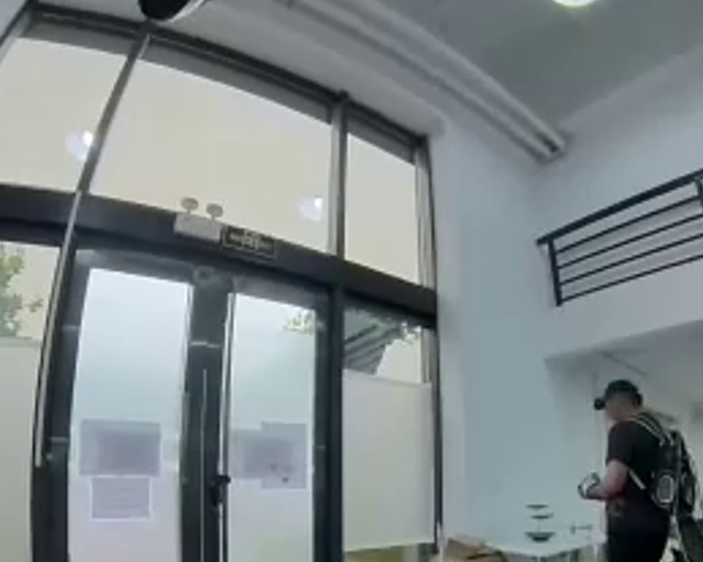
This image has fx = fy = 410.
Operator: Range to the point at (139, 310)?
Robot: 227.0 cm
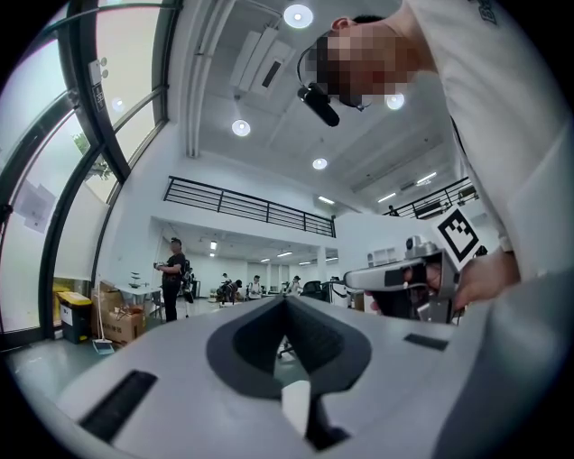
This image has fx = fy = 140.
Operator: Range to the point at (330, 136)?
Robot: 452.0 cm
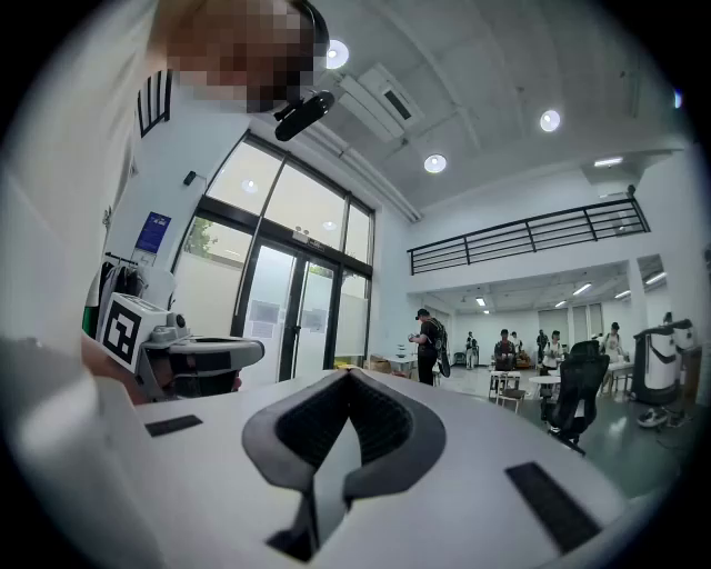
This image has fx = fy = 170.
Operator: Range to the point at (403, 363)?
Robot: 322.4 cm
